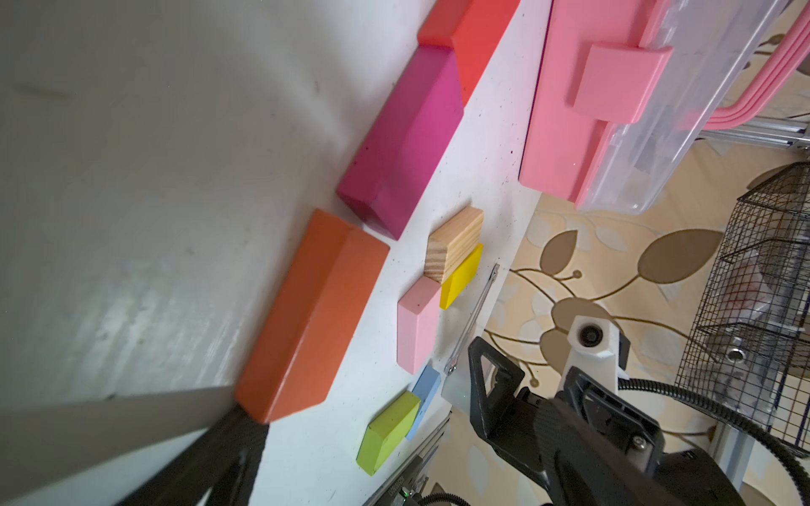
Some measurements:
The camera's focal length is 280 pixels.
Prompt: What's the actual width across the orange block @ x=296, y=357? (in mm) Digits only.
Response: 29

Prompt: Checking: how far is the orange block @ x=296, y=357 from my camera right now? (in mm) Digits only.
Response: 81

